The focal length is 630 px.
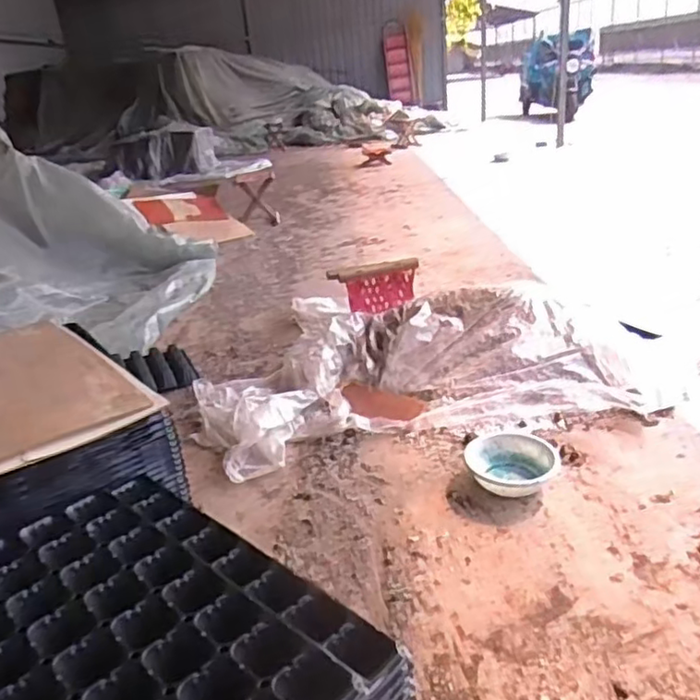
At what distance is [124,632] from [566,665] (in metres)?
0.681

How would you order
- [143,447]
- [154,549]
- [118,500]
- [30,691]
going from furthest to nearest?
[143,447]
[118,500]
[154,549]
[30,691]

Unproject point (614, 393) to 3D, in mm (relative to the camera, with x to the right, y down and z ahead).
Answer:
(690, 114, 1643)

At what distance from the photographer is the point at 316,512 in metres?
1.347

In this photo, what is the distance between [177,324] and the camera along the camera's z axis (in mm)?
2470

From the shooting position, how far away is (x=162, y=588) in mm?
687

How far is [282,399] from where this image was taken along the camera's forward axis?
1.615m

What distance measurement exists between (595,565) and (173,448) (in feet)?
2.564

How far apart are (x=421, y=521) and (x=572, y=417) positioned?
0.555 meters

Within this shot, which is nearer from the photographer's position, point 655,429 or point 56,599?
point 56,599

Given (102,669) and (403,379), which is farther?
(403,379)

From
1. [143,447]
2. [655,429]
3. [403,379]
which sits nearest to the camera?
[143,447]

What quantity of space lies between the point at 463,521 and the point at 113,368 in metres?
0.742

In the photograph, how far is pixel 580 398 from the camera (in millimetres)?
1656

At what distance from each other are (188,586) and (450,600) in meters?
0.570

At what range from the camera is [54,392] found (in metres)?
0.965

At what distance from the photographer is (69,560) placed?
2.444 feet

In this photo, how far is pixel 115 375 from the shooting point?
3.354ft

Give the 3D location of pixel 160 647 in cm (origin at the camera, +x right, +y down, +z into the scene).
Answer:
(-18.5, 29.0, 61.3)

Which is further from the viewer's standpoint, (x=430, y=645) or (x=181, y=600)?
(x=430, y=645)

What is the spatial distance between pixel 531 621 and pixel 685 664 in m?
0.228

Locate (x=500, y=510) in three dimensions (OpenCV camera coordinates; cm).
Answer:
(31.2, 33.4, 131.2)

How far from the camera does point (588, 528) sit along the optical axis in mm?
1247
